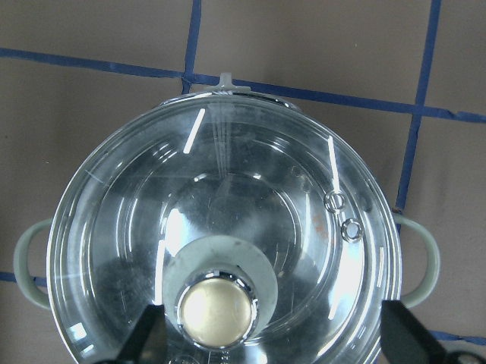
Could you work out how far sideways the hand needs to shift to line up with the lid seen at (x=223, y=210)?
Left 0.030m

Estimate how far from the lens the lid seen at (x=223, y=210) is.
0.296m

